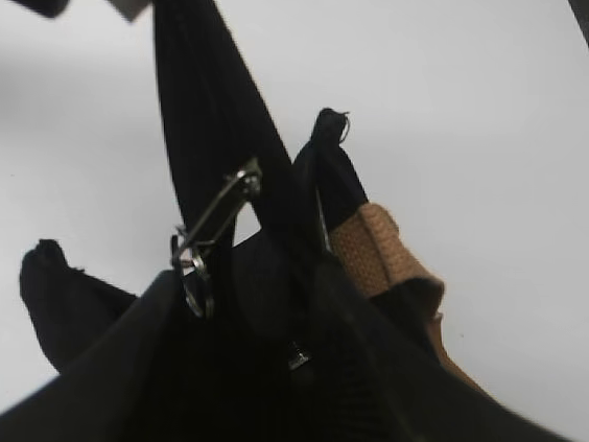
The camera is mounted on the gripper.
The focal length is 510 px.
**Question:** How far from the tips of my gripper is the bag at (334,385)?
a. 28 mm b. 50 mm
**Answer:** a

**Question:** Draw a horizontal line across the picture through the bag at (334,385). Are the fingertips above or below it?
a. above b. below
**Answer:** a

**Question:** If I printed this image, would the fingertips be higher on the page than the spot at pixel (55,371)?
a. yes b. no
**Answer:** a

